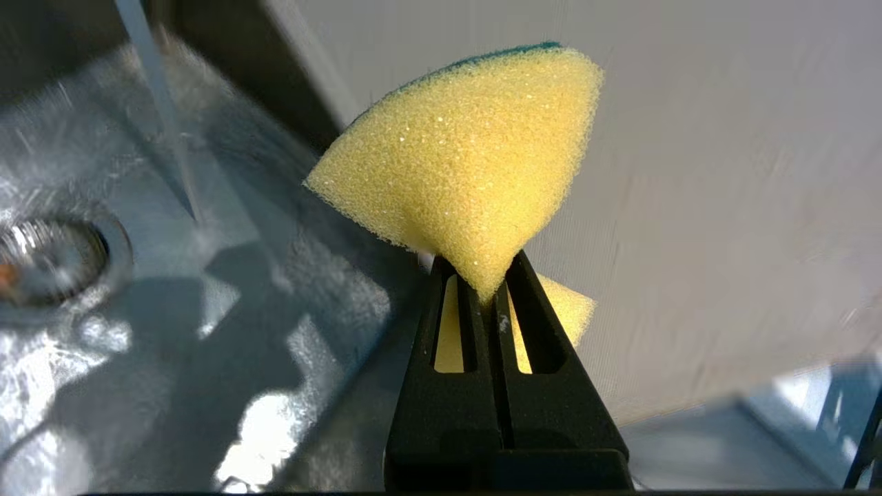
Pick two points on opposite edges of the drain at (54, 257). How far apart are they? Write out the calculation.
Physical span ≈ 6.7 cm
Edges: (54, 219), (54, 304)
Span in pixels = 304 - 219 = 85 px
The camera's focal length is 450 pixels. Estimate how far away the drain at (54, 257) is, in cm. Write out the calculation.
Distance = focal length · physical span / span in pixels = 450 · 6.7 / 85 = 35.5 cm
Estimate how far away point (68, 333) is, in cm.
34.3
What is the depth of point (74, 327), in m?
0.346
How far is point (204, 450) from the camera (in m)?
0.349
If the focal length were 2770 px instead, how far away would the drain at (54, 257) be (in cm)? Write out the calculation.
Distance = focal length · physical span / span in pixels = 2770 · 6.7 / 85 = 218.3 cm
